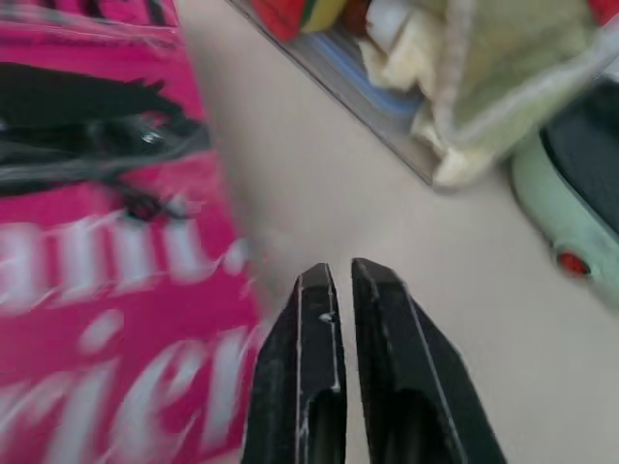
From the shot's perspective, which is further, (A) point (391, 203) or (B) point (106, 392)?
(A) point (391, 203)

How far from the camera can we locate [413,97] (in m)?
0.223

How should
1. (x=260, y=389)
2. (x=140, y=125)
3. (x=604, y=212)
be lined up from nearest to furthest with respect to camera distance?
(x=260, y=389)
(x=140, y=125)
(x=604, y=212)

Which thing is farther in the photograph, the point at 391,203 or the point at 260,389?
the point at 391,203

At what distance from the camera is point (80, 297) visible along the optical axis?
0.097 metres

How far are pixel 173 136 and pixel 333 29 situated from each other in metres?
0.149

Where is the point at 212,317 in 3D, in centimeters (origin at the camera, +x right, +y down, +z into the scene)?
(-2.6, 2.4, 10.5)

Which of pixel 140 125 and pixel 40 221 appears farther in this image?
pixel 140 125

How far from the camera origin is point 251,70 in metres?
0.239

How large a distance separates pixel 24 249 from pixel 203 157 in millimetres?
58

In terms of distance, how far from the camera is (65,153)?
0.113 m

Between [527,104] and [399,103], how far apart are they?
7.0 centimetres

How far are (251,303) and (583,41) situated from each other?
0.208 metres

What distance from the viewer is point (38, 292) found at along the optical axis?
94 millimetres

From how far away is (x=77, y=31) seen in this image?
5.34 inches

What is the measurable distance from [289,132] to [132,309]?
6.02 inches

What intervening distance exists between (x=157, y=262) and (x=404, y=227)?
0.151m

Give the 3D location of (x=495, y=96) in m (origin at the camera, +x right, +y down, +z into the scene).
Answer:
(0.097, -0.070, 0.194)

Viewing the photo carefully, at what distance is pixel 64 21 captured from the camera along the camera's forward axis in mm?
136

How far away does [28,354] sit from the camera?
88mm

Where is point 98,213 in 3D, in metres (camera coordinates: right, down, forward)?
(-0.060, -0.006, 0.108)

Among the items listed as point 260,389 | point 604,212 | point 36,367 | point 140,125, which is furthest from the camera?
point 604,212

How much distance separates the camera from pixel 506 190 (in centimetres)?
26.5
